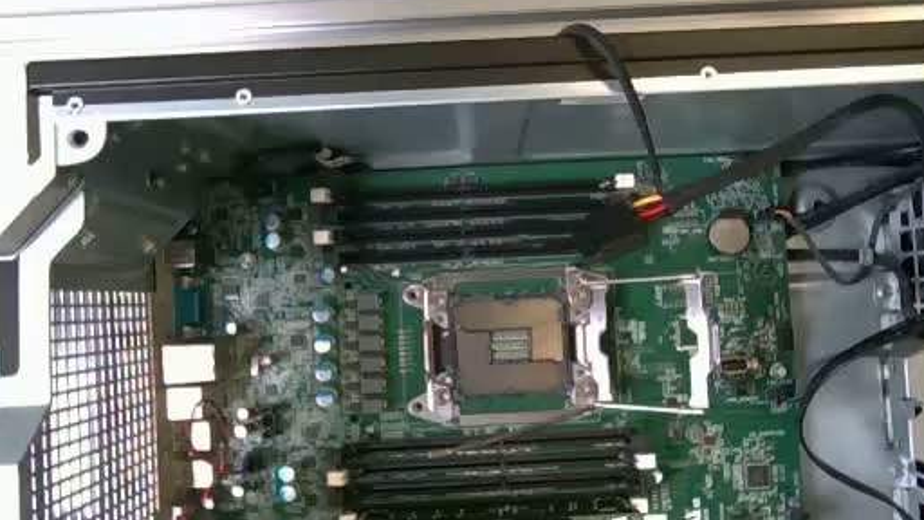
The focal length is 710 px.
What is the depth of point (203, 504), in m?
0.34
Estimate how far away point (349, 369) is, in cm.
35.3
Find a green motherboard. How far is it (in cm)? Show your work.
Pixel: (406, 316)
Edge pixels: (219, 414), (790, 375)
Apparent size = √((790 - 219)² + (414 - 375)²) = 572 px
Real size ≈ 28.4 cm
Distance from the camera = focal length × real size / apparent size = 710 × 28.4 / 572 = 35.3 cm
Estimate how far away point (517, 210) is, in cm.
35.5
